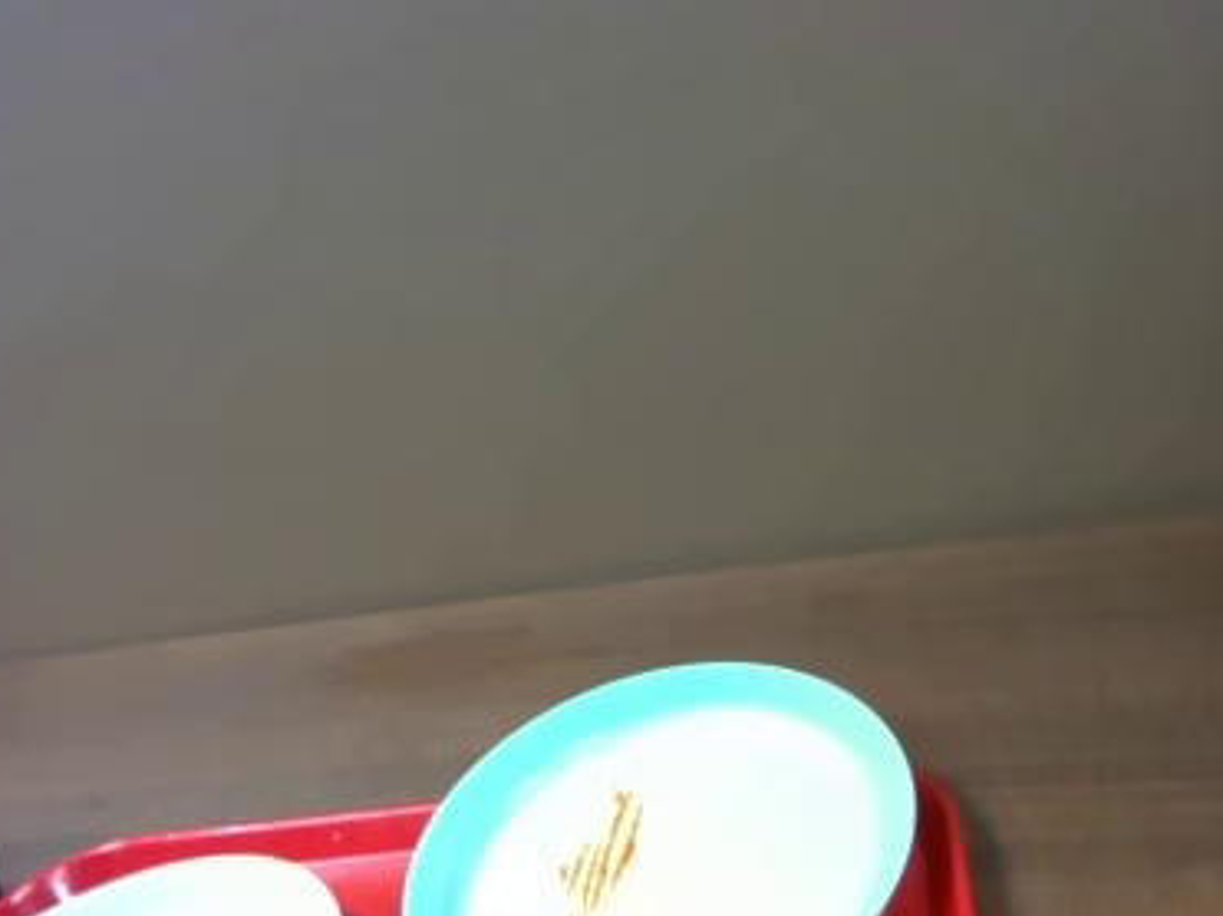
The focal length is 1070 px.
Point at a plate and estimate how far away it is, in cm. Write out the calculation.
Position in the image: (664, 851)
Edges: (410, 873), (910, 845)
Apparent size = √((910 − 410)² + (873 − 845)²) = 501 px
Physical size ≈ 18.2 cm
Depth = focal length × physical size ÷ apparent size = 1070 × 18.2 ÷ 501 = 38.9 cm
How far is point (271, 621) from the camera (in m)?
0.73
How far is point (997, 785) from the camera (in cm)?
41.0
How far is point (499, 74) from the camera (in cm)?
54.7
